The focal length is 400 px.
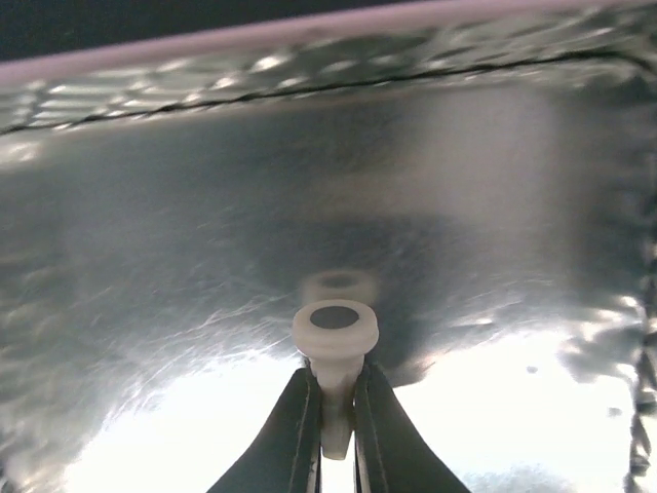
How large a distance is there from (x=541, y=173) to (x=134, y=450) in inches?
4.94

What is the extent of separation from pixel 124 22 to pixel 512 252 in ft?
0.316

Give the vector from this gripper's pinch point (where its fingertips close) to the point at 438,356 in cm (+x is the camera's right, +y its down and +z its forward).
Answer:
(2.5, -0.7, 0.1)

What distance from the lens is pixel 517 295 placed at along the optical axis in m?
0.091

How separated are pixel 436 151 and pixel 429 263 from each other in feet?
0.081

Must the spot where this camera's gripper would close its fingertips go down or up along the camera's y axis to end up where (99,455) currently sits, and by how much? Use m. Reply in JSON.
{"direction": "down", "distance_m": 0.026}

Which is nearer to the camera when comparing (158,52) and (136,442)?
(158,52)

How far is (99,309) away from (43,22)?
0.218 feet

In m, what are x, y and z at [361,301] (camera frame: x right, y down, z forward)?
(0.009, 0.013, 0.095)

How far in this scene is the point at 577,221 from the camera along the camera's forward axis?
0.280ft

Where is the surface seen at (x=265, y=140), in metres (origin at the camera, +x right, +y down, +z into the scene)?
(-0.013, -0.023, 0.088)

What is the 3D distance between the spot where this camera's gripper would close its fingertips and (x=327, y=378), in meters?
0.014

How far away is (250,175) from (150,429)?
76 millimetres

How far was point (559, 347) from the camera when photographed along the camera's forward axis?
0.094 m

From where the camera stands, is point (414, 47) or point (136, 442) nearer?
point (414, 47)

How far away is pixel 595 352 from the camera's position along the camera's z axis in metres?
0.093

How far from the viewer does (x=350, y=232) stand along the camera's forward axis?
9.1 centimetres

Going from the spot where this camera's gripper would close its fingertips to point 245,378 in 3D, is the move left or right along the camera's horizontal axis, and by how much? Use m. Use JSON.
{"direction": "left", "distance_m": 0.023}

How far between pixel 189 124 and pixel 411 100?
1.89 inches

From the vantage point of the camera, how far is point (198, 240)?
0.095 metres

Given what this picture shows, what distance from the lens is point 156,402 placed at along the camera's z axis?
4.21 inches

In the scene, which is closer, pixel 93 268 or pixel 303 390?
pixel 303 390

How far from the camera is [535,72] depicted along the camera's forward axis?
7.9 cm

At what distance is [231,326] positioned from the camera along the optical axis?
10.0 cm

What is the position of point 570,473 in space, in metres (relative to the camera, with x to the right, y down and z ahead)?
(0.063, 0.058, 0.102)
